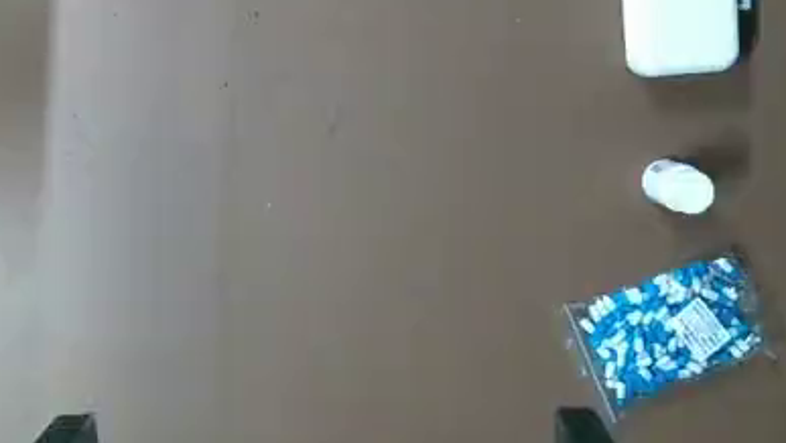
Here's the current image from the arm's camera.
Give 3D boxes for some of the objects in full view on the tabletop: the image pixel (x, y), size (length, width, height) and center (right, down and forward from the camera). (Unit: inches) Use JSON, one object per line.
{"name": "white bottle cap", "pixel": [683, 187], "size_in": [1.3, 1.2, 2.3], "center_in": [7.9, -1.1, 22.2]}

